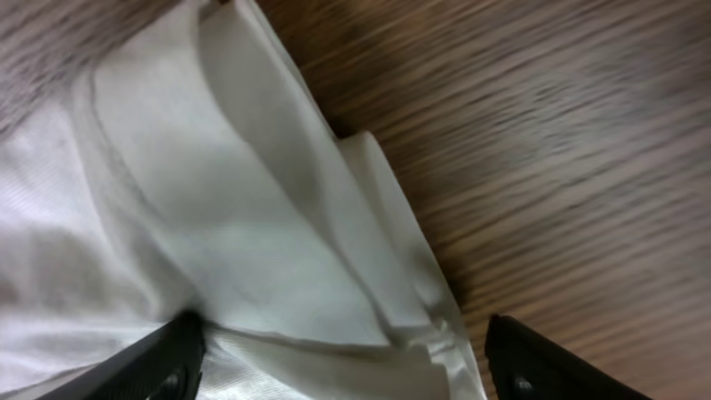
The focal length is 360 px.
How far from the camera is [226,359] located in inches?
3.76

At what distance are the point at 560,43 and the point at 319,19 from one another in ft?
0.150

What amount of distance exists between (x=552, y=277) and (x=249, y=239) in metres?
0.081

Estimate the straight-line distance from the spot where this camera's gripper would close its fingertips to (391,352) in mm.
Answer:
15

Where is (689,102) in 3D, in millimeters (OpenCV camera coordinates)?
(71, -20, 76)

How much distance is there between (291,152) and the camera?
0.238 feet

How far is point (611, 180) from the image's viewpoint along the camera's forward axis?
8.4 cm

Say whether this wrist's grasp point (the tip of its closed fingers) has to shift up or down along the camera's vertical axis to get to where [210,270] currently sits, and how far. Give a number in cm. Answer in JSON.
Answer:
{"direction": "up", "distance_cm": 1.8}

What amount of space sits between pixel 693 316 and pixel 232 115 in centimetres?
14.6

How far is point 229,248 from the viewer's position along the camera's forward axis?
0.081 m

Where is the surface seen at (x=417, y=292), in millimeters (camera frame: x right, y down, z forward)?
(17, 24, 93)

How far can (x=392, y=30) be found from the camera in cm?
6.5

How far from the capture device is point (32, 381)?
0.097m

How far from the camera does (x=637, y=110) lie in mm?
76

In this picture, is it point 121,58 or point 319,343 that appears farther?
point 319,343

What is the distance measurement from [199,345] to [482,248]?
7.5 cm

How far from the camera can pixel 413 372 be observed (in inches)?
4.06

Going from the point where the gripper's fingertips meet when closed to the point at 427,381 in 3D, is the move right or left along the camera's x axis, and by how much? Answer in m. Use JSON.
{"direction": "right", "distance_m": 0.022}

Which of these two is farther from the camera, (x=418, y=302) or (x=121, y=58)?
(x=418, y=302)

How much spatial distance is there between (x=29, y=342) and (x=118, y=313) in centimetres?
2.6

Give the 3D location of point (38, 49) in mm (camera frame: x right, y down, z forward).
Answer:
(-55, -26, 63)

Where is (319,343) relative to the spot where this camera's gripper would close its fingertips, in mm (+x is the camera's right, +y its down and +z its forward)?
(-9, 4, 1)

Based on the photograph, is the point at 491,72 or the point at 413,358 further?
the point at 413,358

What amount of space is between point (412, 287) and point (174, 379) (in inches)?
2.29

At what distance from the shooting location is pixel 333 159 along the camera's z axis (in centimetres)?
7.4
